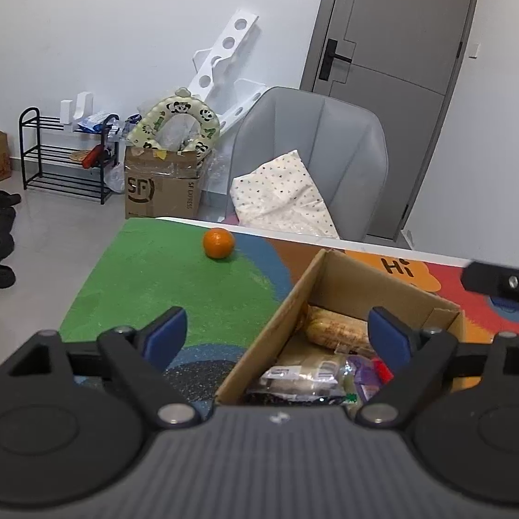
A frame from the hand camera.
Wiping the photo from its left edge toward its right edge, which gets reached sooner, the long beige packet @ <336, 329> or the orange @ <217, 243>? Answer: the orange
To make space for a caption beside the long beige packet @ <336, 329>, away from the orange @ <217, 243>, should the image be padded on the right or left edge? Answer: right
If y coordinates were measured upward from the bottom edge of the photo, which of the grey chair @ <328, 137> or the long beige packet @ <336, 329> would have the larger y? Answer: the grey chair
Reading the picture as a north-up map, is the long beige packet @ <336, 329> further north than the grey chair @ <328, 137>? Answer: no
